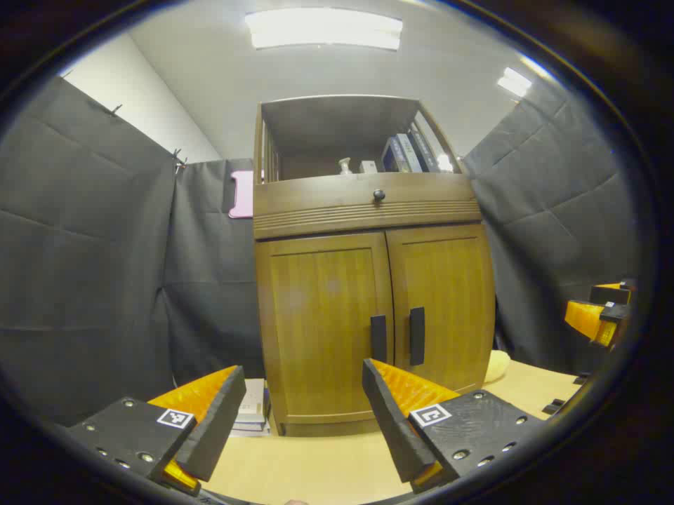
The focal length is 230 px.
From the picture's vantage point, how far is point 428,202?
35.1 centimetres

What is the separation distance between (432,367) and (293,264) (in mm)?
305

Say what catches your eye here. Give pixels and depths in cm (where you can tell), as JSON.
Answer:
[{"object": "cabinet", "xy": [371, 308], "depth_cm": 32.4}, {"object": "table", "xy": [301, 469]}]

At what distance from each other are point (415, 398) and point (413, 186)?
0.353m

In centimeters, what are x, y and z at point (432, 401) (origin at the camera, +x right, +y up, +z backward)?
(4.7, -7.5, -7.4)

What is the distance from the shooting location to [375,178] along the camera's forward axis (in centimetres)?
35.1

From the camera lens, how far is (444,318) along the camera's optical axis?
32.7 centimetres

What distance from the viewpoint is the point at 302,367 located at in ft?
0.979

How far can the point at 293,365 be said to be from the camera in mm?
297

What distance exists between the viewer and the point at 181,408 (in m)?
0.056

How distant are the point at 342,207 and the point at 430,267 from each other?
6.80 inches

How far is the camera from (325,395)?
295 mm

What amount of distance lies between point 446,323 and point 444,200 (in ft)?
0.762

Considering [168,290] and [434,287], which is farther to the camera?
[168,290]

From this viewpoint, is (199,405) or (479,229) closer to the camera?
(199,405)

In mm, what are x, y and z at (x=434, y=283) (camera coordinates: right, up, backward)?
(157, -54, -334)

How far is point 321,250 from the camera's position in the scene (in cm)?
32.5

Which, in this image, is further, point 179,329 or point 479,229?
point 179,329
